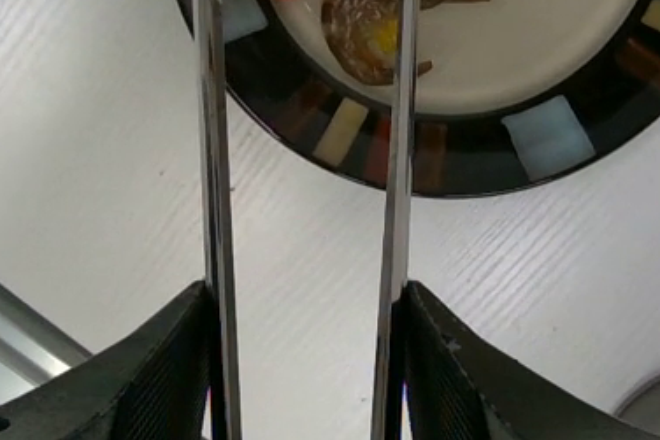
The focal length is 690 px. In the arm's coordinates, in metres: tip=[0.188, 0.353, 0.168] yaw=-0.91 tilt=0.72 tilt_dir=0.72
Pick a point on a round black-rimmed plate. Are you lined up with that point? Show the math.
Round black-rimmed plate: at (474, 151)
Spot straight below the gripper: (328, 190)
Offset right in the image ≈ 0.059 m
Offset up in the image ≈ 0.019 m
Image right, in the arm's axes = (cos(yaw), sin(yaw)) = (cos(-0.91), sin(-0.91)) = (0.614, -0.790)
Image up, in the arm's axes = (-sin(yaw), cos(yaw)) = (0.790, 0.614)
Move = offset right · image right + offset up · image up = 0.059 · (0.614, -0.790) + 0.019 · (0.790, 0.614) = (0.051, -0.035) m
Goal = tip + move = (0.188, 0.353) + (0.051, -0.035) = (0.239, 0.318) m
Length of the move = √(0.051² + (-0.035)²) = 0.062 m
Lined up (within 0.02 m)? 0.062 ≥ 0.02, so no
